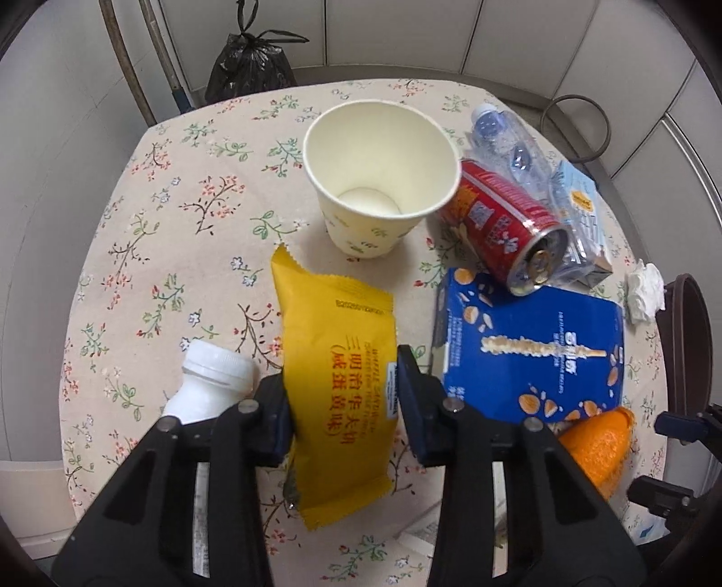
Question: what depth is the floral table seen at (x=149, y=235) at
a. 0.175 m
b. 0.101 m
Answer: a.

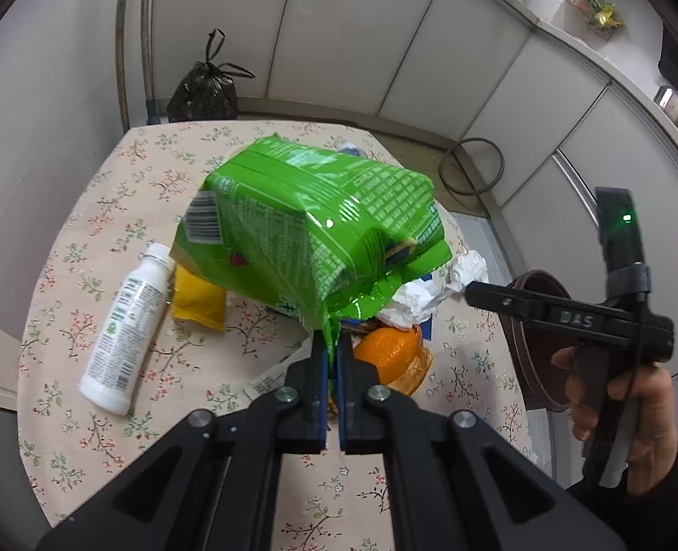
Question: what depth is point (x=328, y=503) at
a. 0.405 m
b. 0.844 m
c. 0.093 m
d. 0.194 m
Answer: d.

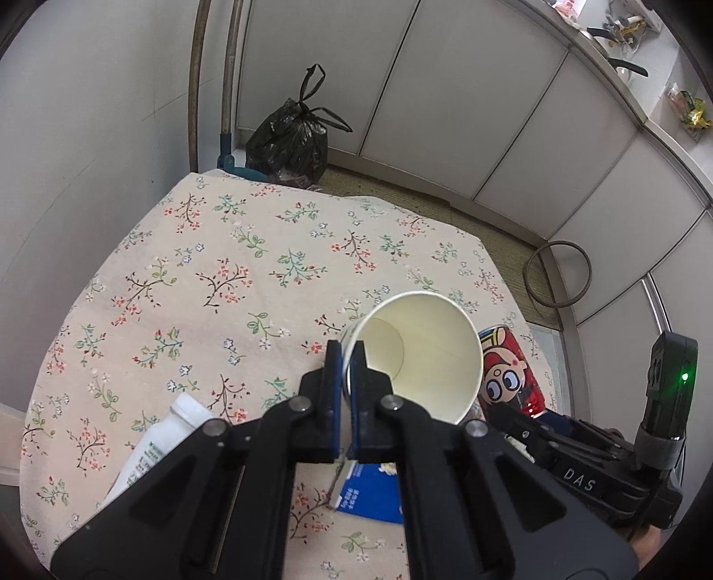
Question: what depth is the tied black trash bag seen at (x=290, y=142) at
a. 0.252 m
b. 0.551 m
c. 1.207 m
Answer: b.

